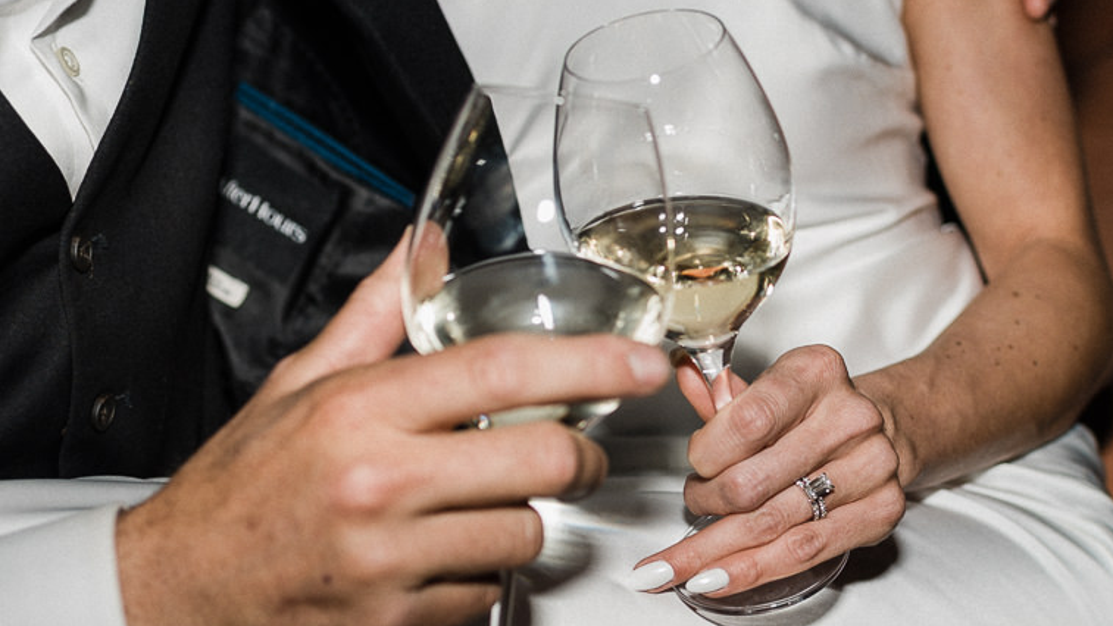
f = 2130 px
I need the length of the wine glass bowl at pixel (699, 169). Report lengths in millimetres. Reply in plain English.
It's about 120 mm long.

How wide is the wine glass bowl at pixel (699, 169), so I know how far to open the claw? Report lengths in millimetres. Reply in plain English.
I'd say 71 mm.

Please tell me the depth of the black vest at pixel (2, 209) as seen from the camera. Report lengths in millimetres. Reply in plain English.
Roughly 744 mm.

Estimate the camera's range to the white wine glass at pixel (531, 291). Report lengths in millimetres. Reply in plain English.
About 612 mm from the camera.

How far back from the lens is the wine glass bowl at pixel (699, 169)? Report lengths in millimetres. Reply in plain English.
675 mm.

